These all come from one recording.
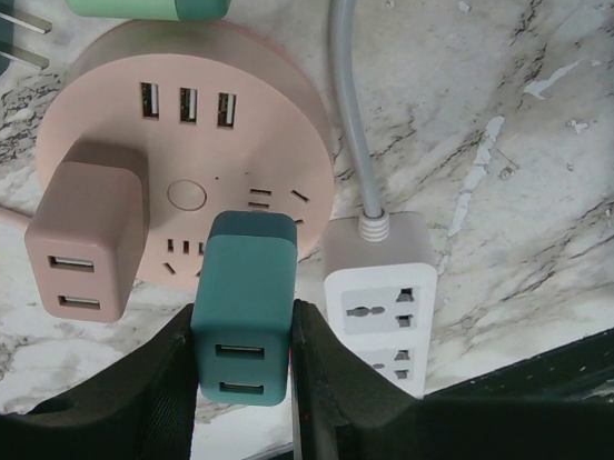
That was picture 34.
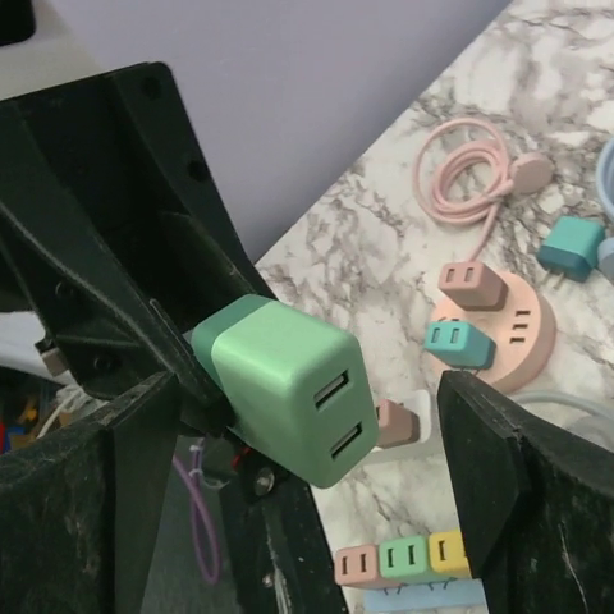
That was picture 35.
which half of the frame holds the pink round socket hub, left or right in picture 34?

Left.

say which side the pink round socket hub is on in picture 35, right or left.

Right.

